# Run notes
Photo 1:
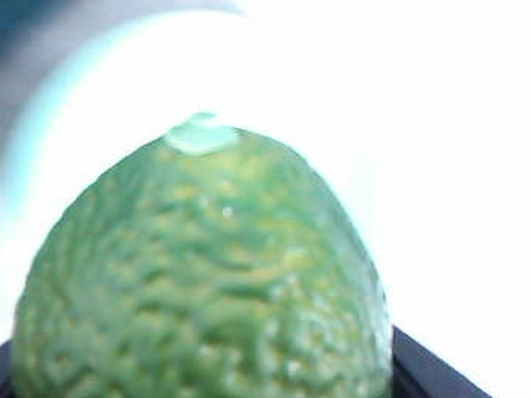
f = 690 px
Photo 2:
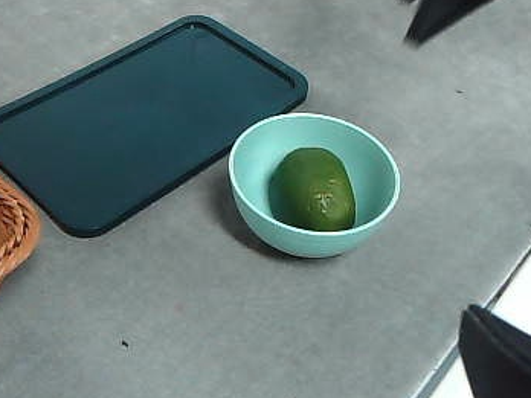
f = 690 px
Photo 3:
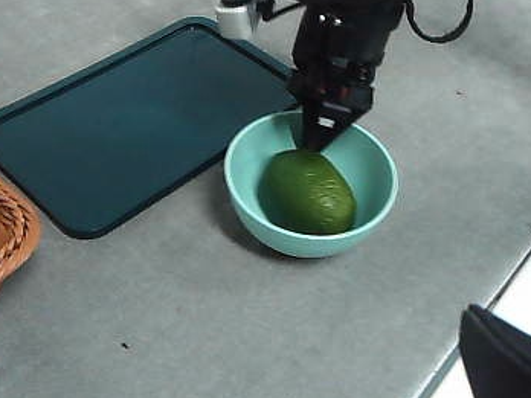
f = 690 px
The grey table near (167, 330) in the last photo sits 458 mm from the camera.
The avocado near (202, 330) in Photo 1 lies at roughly 74 mm from the camera.
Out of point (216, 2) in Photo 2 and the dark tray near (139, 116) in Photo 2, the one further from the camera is point (216, 2) in Photo 2.
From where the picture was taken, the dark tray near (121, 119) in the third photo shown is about 584 mm away.
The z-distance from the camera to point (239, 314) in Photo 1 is 75 mm.
